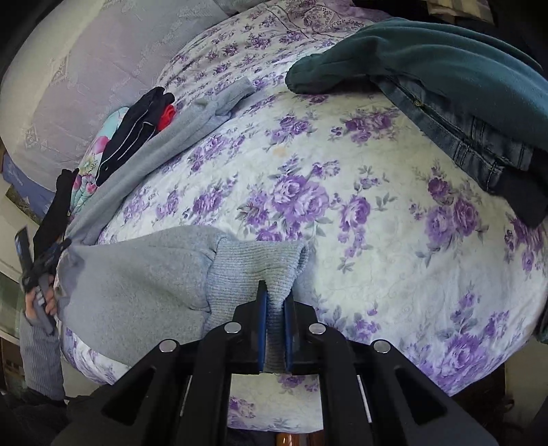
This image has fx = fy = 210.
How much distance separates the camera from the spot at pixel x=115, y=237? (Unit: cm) ~27cm
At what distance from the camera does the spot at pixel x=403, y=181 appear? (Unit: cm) ~11cm
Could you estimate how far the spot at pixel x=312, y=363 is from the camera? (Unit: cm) ~6cm
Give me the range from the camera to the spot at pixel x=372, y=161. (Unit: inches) ~5in
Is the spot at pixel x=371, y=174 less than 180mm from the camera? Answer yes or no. Yes
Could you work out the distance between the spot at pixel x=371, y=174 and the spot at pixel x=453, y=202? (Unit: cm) ~6cm
